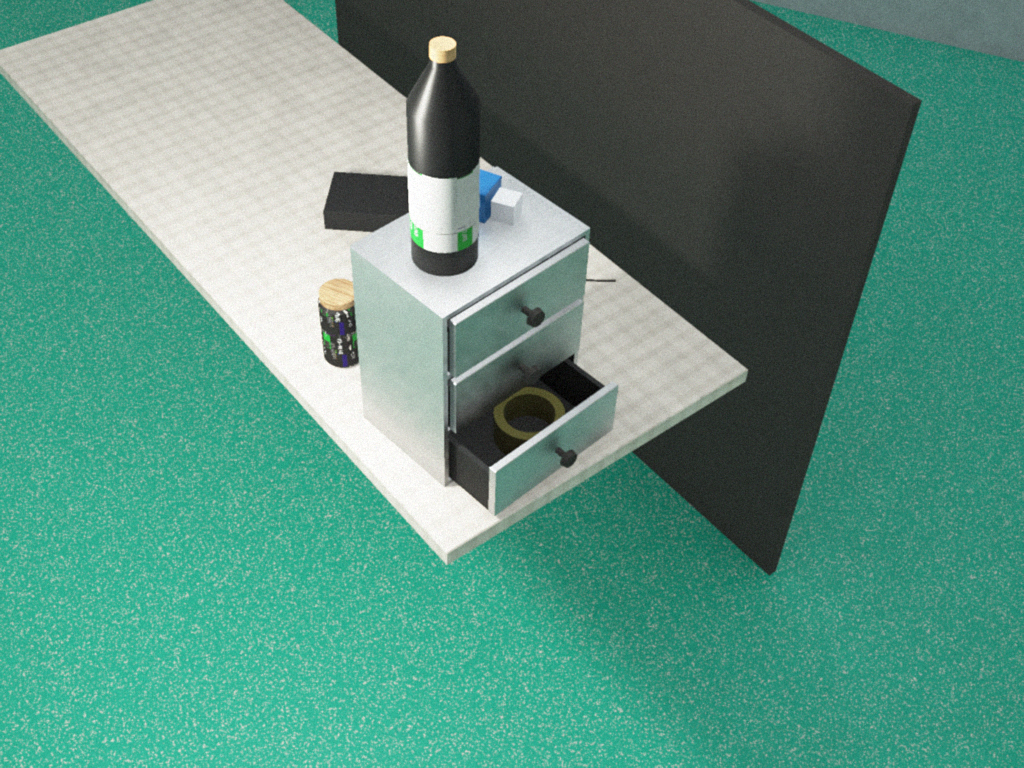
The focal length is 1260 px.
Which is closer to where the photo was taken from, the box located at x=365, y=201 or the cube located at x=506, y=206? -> the cube
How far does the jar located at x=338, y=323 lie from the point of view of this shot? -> 1.89 m
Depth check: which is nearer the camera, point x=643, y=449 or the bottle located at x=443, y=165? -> the bottle located at x=443, y=165
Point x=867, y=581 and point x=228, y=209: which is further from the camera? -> point x=867, y=581
